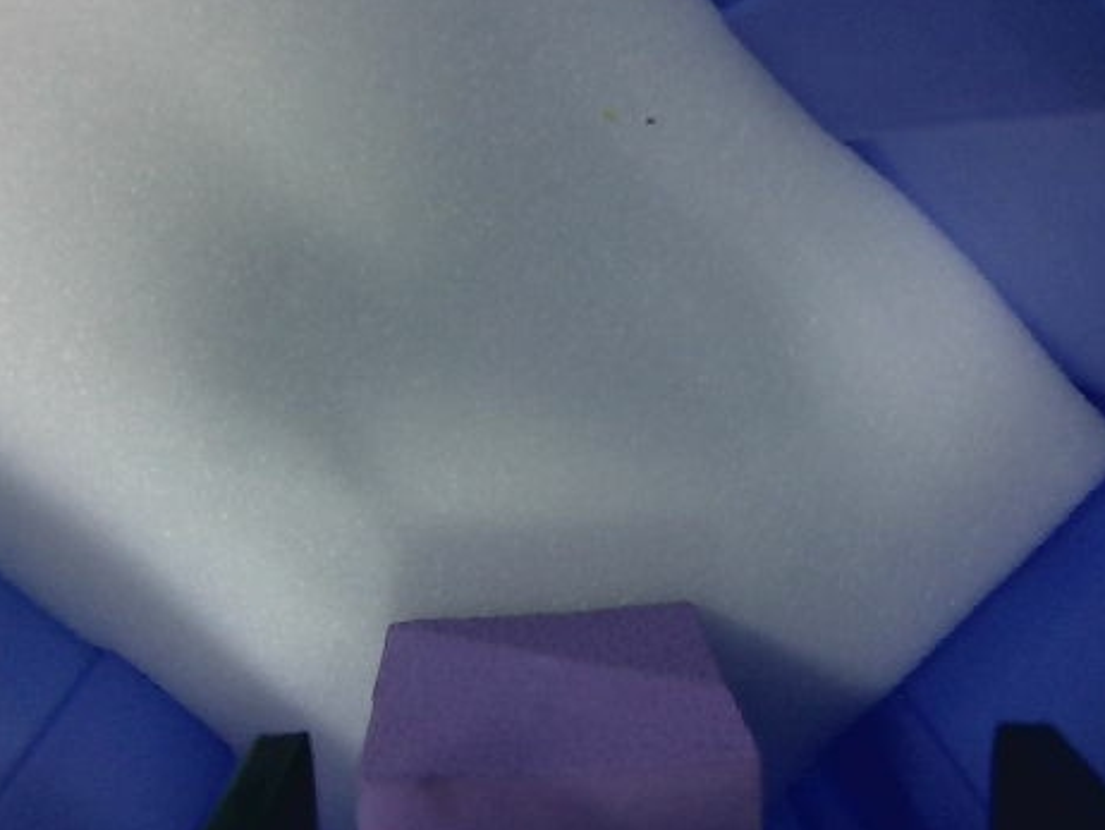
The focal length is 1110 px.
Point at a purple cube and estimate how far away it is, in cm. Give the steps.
Position in the image: (568, 764)
Opposite edges: (362, 769), (759, 769)
Size in pixels = 759 - 362 = 397 px
Real size ~ 5.8 cm
Distance from the camera = focal length * real size / size in pixels = 1110 * 5.8 / 397 = 16.2 cm
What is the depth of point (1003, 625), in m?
0.220
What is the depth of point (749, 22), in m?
0.191
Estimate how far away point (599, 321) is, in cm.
21.1
